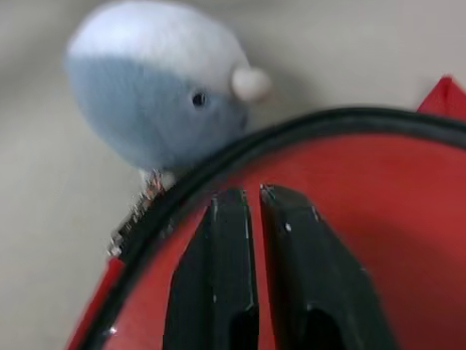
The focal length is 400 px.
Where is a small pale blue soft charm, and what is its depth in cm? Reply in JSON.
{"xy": [165, 81], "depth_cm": 15.0}
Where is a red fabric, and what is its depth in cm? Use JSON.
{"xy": [446, 100], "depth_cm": 16.9}
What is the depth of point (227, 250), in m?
0.071
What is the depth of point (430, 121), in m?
0.153
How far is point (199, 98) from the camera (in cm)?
15.5
